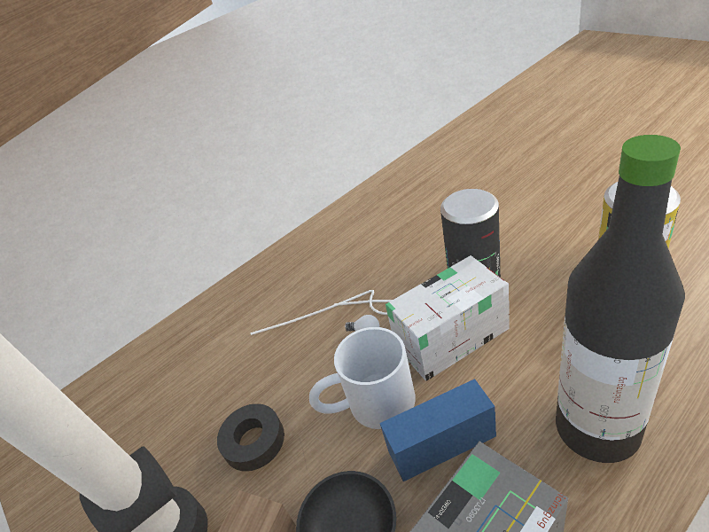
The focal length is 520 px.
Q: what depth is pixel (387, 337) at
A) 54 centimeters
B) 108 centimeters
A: A)
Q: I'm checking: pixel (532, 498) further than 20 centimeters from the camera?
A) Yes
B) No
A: A)
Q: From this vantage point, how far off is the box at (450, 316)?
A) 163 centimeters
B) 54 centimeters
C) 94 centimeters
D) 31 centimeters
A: B)
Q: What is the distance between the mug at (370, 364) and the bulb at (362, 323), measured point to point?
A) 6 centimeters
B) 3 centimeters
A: A)
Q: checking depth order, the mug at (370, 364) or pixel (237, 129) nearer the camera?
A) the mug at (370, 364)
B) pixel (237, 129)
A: A)
